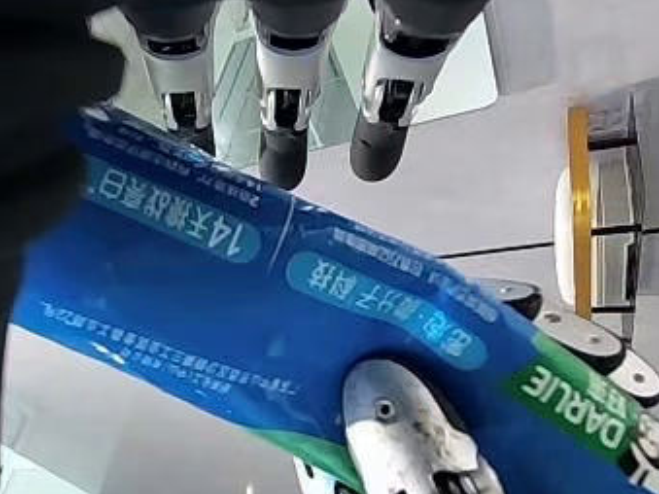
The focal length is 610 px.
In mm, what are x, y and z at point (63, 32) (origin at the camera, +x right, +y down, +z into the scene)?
(-26, -21, 60)

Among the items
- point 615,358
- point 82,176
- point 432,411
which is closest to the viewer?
point 82,176

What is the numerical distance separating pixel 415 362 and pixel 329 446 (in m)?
0.030

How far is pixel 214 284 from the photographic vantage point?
0.126 m

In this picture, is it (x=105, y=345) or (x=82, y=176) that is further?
(x=105, y=345)

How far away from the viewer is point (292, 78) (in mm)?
162

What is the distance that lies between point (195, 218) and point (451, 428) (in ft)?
0.216

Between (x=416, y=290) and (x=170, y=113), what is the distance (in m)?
0.087

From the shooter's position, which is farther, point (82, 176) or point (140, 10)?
point (140, 10)

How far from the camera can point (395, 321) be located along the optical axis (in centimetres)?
13.4

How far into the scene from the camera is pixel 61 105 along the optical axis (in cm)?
6.2

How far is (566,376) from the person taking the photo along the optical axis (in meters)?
0.150

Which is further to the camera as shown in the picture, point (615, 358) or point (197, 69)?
point (615, 358)

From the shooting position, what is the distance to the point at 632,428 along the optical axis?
152mm

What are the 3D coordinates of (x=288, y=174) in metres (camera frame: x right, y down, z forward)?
(-0.014, -0.023, 0.205)

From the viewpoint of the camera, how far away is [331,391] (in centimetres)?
13.6

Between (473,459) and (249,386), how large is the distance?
0.049 m

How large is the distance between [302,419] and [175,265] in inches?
1.87

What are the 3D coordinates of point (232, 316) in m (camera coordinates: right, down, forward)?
(-0.021, 0.015, 0.129)

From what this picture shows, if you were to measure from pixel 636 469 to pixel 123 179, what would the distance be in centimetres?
13.1

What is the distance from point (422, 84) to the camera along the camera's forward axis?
14.9 cm

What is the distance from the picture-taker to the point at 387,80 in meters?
0.148

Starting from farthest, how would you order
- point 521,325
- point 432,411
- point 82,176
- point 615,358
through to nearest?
point 615,358 > point 521,325 > point 432,411 > point 82,176
